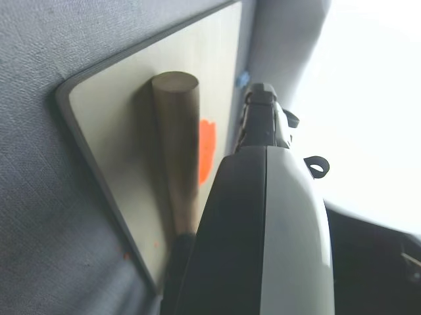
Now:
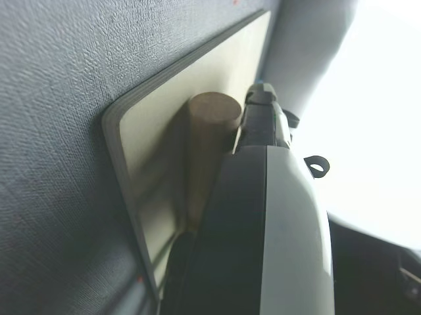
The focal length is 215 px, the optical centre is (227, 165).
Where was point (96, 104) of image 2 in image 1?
[48, 82]
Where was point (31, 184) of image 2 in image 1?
out of view
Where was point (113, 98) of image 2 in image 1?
[64, 77]
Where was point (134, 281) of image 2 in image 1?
[120, 258]
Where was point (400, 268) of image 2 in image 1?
[403, 253]
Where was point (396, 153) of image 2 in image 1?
[390, 134]
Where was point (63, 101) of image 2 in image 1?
[15, 77]
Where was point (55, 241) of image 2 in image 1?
[24, 198]
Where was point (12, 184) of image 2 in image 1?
out of view
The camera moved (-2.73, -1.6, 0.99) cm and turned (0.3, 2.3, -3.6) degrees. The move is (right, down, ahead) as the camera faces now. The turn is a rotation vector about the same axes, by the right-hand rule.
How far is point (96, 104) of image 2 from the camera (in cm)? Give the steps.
Same point in image 1: (48, 82)
Lens distortion: too large to triangulate
Depth by eye ≈ 6.3 cm
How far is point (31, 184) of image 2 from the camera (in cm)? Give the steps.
Same point in image 1: out of view, so can't triangulate
Depth by eye ≈ 5.2 cm
